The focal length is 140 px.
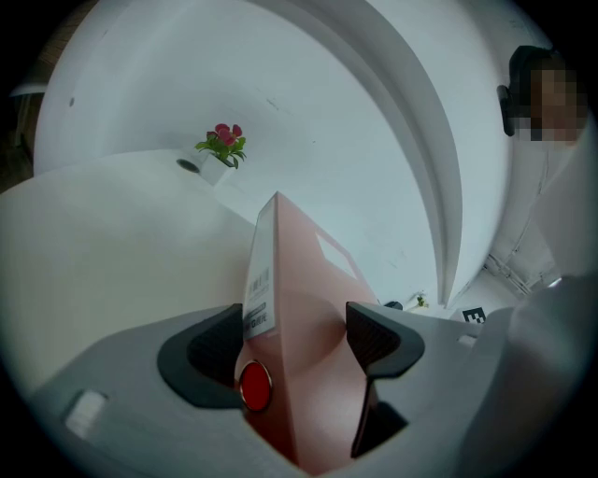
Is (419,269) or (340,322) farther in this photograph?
(419,269)

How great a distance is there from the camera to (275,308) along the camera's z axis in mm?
70

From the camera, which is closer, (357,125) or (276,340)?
(276,340)

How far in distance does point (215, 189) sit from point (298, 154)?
0.951ft

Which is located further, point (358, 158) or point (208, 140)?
point (358, 158)

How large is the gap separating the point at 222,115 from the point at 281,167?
26.1 centimetres

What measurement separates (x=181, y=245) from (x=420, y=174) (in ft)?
3.118

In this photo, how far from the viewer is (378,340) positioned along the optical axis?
53 mm

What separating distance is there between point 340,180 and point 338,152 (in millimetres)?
106

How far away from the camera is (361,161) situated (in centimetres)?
49.0

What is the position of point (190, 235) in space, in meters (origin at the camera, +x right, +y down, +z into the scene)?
(-0.165, -0.002, 0.183)

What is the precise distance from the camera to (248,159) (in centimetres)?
41.4

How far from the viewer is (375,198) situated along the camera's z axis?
0.583m

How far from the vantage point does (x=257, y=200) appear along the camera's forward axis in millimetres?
487

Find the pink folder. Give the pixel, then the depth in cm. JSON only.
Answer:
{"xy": [299, 300], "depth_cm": 8.2}

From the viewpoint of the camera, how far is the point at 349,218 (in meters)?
0.609

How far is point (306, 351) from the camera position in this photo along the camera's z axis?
0.200ft

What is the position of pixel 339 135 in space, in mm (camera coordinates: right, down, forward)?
(145, -361, 428)
